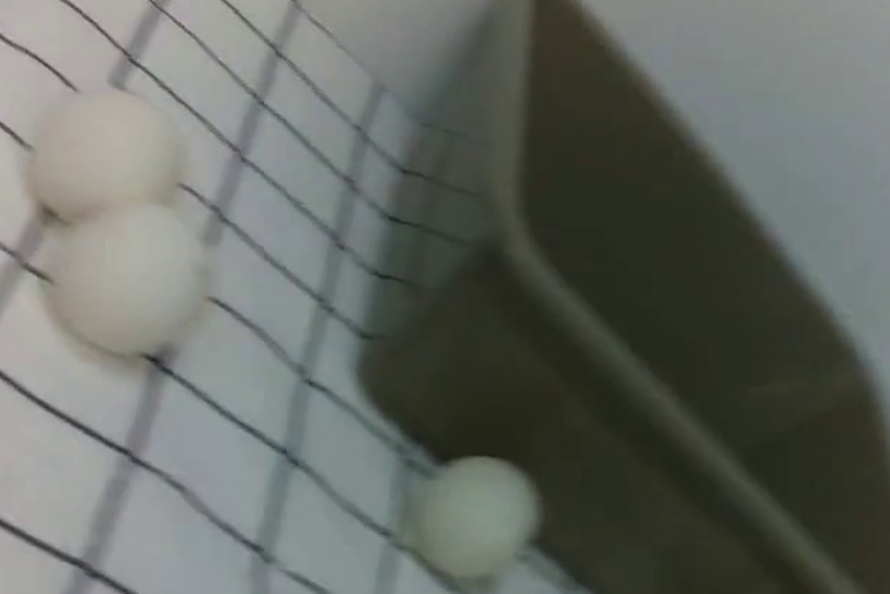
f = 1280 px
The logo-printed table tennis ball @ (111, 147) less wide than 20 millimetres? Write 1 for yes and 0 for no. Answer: 0
